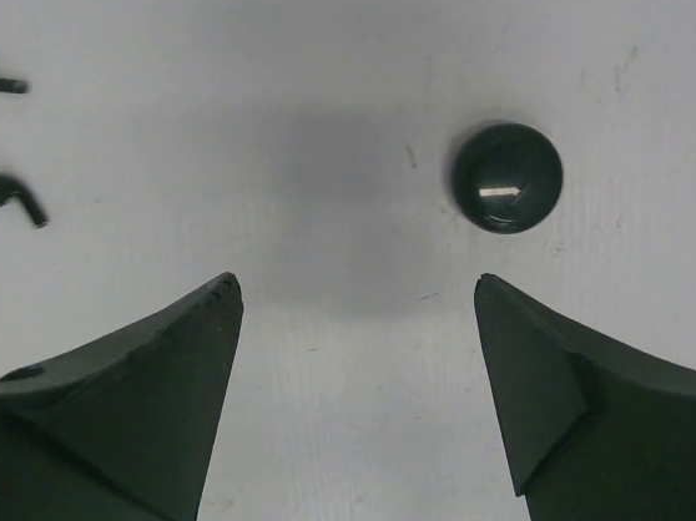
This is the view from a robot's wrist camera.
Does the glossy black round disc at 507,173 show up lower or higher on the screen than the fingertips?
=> higher
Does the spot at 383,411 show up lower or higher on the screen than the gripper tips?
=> lower
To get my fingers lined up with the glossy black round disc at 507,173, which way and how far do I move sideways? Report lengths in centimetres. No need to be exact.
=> right by 6
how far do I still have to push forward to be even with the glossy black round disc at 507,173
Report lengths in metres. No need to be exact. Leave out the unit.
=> 0.07
